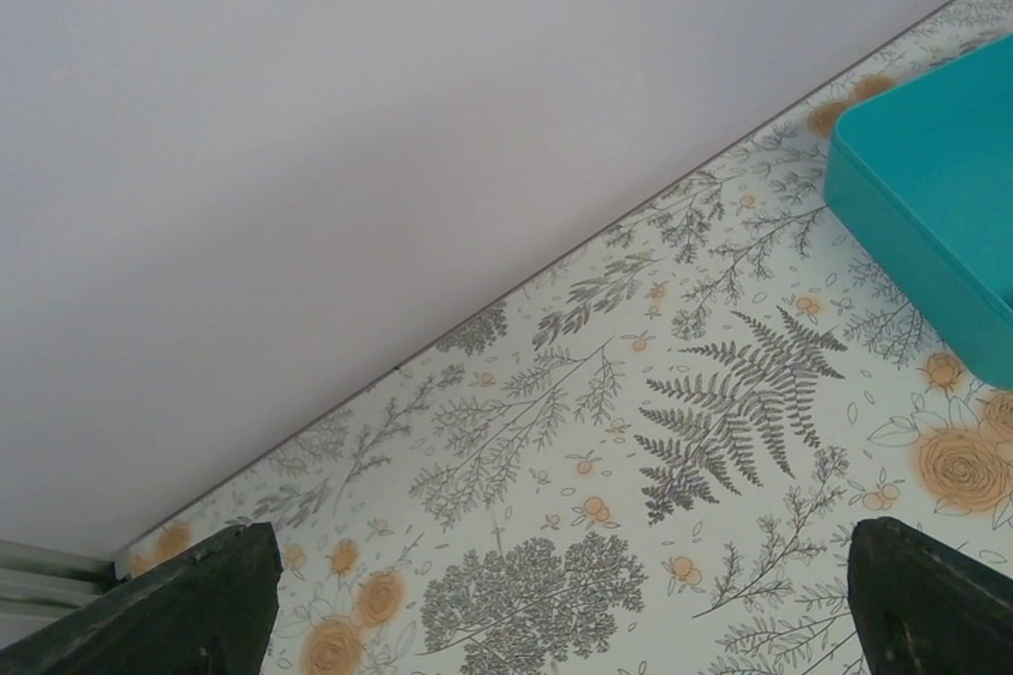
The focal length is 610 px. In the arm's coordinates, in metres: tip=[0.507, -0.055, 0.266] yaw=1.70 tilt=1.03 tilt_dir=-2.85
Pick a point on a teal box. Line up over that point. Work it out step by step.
Teal box: at (982, 183)
Spot straight below the gripper: (697, 671)
Error right in the image ≈ 0.214 m
Error up in the image ≈ 0.268 m
Image right, in the arm's axes = (cos(yaw), sin(yaw)) = (cos(1.70), sin(1.70)) = (-0.129, 0.992)
Image up, in the arm's axes = (-sin(yaw), cos(yaw)) = (-0.992, -0.129)
Move = error right * image right + error up * image up = 0.214 * (-0.129, 0.992) + 0.268 * (-0.992, -0.129) = (-0.293, 0.178) m
New position = tip + move = (0.507, -0.055) + (-0.293, 0.178) = (0.214, 0.123) m
Length of the move = sqrt((-0.293)^2 + 0.178^2) = 0.343 m
Already lined up (within 0.02 m)? 0.343 >= 0.02, so no
